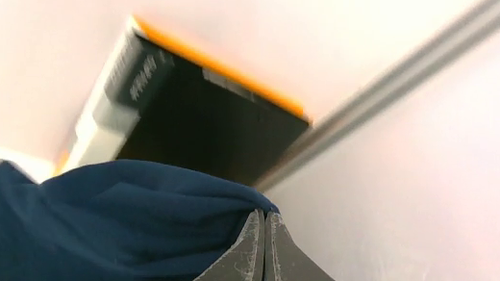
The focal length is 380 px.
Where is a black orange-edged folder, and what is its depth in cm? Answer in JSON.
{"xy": [195, 120], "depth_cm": 44.9}
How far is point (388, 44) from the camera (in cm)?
42.2
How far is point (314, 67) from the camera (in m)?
0.447
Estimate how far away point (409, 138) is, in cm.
42.7
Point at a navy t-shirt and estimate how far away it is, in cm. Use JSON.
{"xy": [109, 217], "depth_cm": 20.1}
